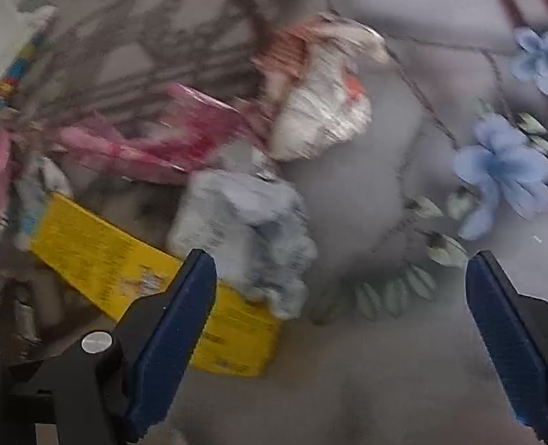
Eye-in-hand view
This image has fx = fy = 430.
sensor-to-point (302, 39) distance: 20 centimetres
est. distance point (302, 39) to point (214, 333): 14 centimetres
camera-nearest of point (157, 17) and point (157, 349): Point (157, 349)
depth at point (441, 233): 20 centimetres
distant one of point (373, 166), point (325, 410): Point (373, 166)
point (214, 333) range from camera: 16 centimetres
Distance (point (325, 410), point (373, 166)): 13 centimetres
